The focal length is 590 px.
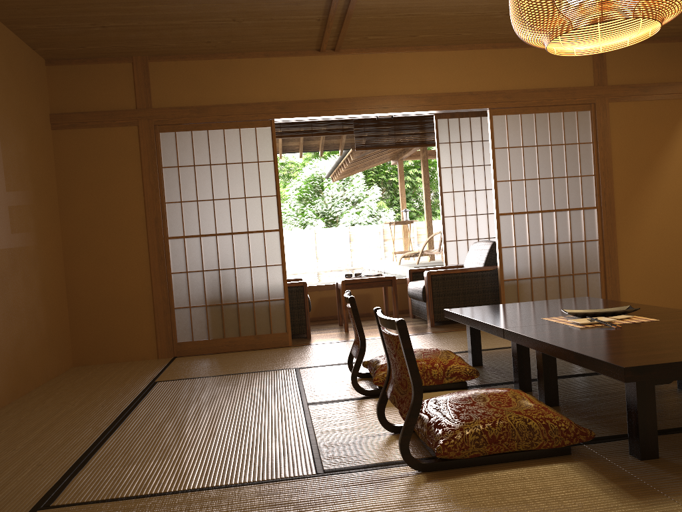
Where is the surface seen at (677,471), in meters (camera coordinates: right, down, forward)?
(1.10, 0.66, 1.92)

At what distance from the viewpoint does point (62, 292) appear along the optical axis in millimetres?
4741

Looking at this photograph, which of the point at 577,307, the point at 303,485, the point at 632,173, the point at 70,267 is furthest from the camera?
the point at 632,173

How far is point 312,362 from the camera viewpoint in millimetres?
4265

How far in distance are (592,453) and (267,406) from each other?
1642mm

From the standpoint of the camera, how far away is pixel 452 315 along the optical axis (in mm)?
3698

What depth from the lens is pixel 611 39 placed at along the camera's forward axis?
3038 millimetres

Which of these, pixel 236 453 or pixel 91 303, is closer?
pixel 236 453

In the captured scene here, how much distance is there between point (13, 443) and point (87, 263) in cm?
227

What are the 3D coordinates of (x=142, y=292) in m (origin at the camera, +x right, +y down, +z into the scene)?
(-1.65, 0.20, 4.91)

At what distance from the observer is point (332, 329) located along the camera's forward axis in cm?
591

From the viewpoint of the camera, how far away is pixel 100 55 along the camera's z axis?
15.6ft

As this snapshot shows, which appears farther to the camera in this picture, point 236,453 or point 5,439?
point 5,439

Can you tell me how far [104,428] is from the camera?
2945 mm

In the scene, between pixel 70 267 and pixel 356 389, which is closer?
pixel 356 389

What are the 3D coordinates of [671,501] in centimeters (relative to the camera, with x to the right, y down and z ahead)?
(96, 68, 172)

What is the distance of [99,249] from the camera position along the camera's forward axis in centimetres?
486

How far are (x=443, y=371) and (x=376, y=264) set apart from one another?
758cm

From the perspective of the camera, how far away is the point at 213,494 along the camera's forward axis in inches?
79.7

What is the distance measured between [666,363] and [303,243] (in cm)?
1110

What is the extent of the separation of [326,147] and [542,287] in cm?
362

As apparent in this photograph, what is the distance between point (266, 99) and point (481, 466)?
3763mm

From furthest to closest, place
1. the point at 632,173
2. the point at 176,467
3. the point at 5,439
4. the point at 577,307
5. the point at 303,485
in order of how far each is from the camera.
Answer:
the point at 632,173 → the point at 577,307 → the point at 5,439 → the point at 176,467 → the point at 303,485
